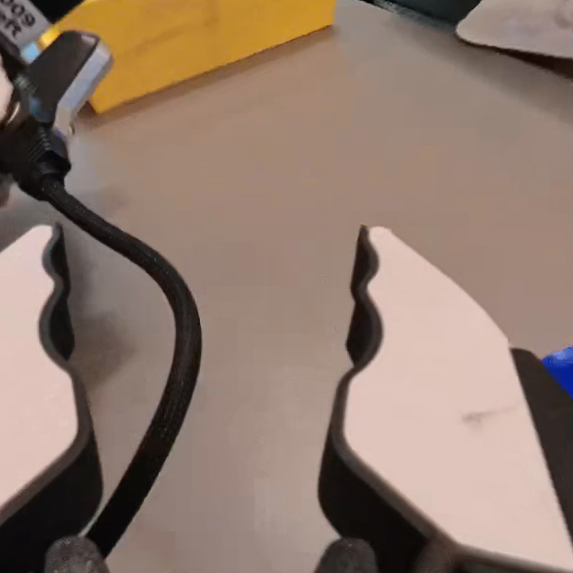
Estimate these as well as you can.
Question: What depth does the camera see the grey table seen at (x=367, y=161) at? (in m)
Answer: 0.405 m

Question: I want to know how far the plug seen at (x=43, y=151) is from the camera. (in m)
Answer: 0.196 m

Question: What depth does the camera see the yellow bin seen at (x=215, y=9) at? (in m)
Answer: 0.465 m

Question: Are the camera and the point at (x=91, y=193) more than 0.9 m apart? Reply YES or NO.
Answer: NO

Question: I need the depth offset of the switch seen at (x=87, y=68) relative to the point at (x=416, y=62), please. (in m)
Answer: -0.290 m

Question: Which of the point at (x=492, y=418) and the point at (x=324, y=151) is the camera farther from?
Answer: The point at (x=324, y=151)

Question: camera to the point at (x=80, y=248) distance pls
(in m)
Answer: 0.361 m

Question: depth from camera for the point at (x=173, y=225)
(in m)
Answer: 0.371 m

